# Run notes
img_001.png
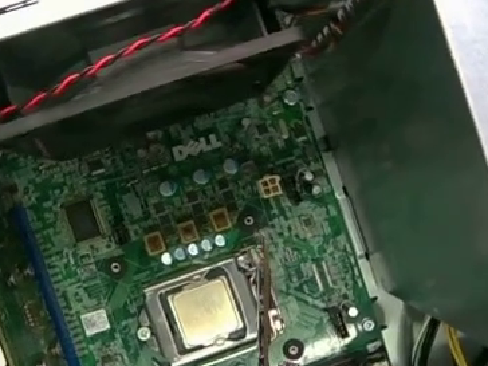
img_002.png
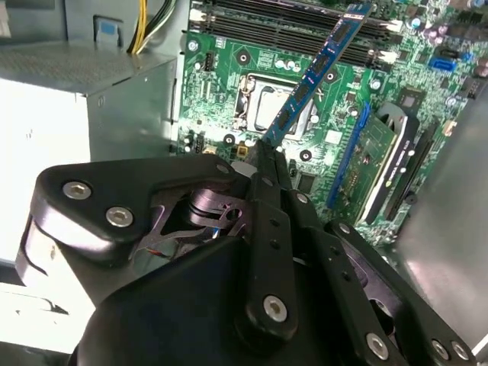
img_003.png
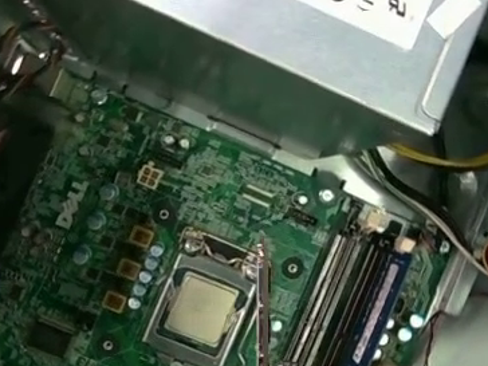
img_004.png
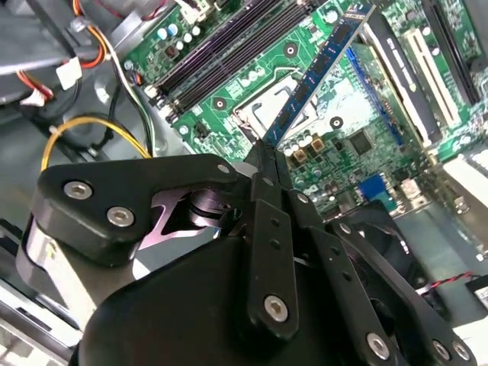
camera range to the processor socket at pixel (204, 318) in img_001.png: 11 inches
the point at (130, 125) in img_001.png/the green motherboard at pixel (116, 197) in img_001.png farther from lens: the green motherboard at pixel (116, 197) in img_001.png
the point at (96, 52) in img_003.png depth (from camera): 10 inches
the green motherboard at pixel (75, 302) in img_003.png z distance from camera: 11 inches
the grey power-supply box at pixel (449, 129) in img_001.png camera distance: 7 inches
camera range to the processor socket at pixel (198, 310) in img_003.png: 11 inches
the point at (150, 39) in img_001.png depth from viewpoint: 5 inches
